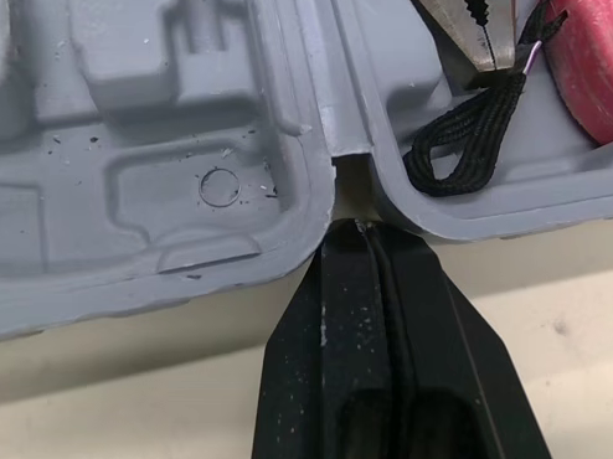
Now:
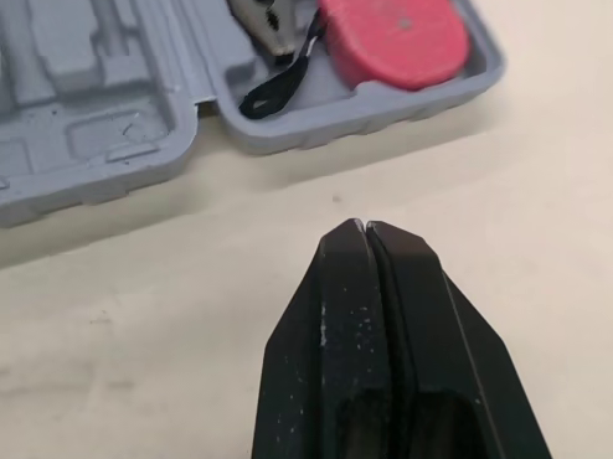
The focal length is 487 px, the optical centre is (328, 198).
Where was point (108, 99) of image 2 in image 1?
[183, 125]
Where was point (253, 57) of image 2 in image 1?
[438, 71]
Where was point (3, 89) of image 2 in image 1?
[6, 99]
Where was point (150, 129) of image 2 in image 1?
[248, 183]
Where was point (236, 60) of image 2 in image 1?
[409, 74]
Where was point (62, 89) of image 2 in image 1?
[106, 105]
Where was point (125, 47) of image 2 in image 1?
[221, 36]
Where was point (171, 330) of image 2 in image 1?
out of view
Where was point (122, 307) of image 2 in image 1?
out of view
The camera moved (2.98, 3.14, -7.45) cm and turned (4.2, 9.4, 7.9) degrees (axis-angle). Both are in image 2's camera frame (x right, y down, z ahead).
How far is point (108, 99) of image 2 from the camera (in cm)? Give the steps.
Match in image 1: (183, 125)
Lens distortion: small
Corrected for the turn = (183, 125) rotated by (-4.2, -9.4, -7.9) degrees = (85, 185)
Disparity in y = 185 - 99 = 86 px
Pixels from centre = 185 - 198 = -13 px
Depth = (focal length · move down - pixels from centre · move ahead) / disparity = (487 · 3.14 - (-13) · (-7.45)) / 86 = (1529.18 - 96.85) / 86 = 1432.33 / 86 = 16.7 cm
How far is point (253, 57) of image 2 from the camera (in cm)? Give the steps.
Match in image 1: (438, 71)
Lens distortion: small
Corrected for the turn = (438, 71) rotated by (-4.2, -9.4, -7.9) degrees = (340, 103)
Disparity in x = 340 - 253 = 87 px
Pixels from centre = 340 - 328 = 12 px
Depth = (focal length · move right - pixels from centre · move ahead) / disparity = (487 · 2.98 - 12 · (-7.45)) / 87 = (1451.26 - (-89.4)) / 87 = 1540.66 / 87 = 17.7 cm
